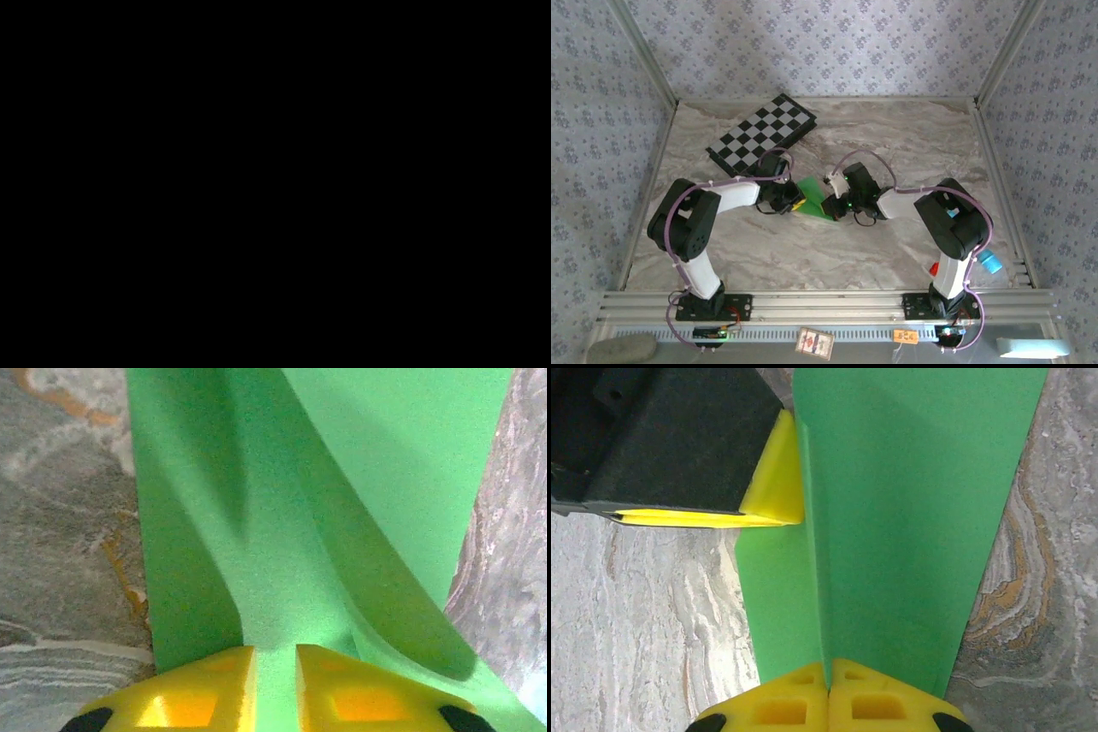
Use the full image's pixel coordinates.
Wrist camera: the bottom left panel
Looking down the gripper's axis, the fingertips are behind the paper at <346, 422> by 0.009 m.
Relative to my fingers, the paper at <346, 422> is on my right.
